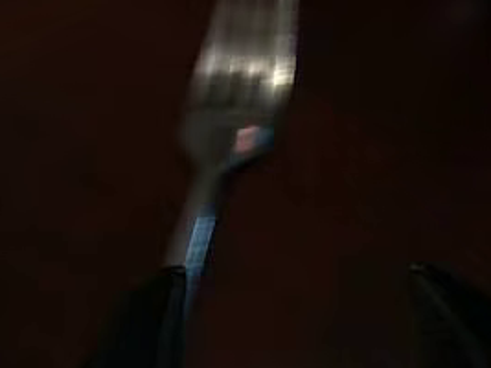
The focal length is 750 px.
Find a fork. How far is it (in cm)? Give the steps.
Pixel: (241, 81)
Edges: (183, 122), (267, 149)
Apparent span = sqrt((267 - 183)**2 + (149 - 122)**2) = 88 px
Real span ~ 1.9 cm
Distance = focal length * real span / apparent span = 750 * 1.9 / 88 = 16.2 cm
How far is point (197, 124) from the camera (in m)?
0.16
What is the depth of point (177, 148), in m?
0.17
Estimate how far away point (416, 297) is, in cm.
10.7
